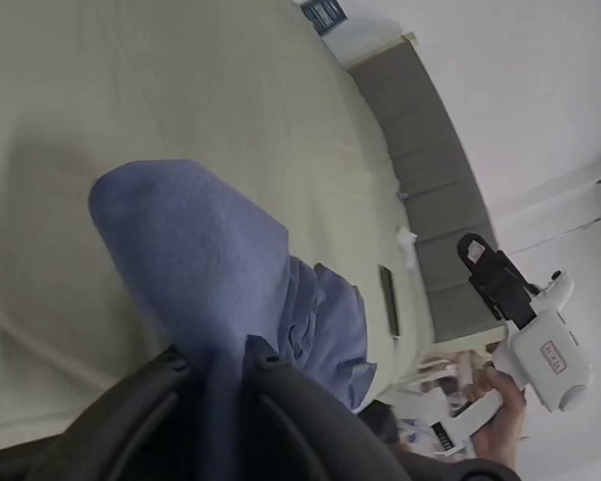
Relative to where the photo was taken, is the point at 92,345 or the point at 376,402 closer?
the point at 92,345

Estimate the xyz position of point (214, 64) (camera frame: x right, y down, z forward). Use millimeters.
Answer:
(-91, -197, 355)

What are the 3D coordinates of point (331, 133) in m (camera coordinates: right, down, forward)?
(0.070, -0.224, 0.738)

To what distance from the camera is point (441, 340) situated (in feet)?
3.511

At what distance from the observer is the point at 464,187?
44.34 inches

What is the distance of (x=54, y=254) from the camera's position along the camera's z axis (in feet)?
0.493

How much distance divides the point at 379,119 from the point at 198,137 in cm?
113.6

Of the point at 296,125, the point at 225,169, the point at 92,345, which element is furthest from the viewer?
the point at 296,125

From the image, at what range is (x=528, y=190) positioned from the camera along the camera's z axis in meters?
4.249

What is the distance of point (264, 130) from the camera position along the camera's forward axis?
16.86 inches

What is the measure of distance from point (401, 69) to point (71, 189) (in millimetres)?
1408

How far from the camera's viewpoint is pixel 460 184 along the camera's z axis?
1134mm

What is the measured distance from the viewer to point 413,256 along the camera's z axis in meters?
1.091

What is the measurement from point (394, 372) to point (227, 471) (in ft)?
2.423

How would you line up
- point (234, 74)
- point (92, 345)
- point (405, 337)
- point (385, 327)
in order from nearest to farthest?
point (92, 345) < point (234, 74) < point (385, 327) < point (405, 337)

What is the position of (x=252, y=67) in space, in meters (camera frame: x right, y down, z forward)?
(-0.060, -0.241, 0.454)

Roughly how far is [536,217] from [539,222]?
0.387ft

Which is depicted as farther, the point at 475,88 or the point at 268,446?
the point at 475,88

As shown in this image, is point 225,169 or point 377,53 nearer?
point 225,169

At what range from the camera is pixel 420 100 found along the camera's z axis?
4.065 ft

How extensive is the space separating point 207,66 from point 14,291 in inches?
11.97

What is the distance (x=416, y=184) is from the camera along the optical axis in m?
1.197
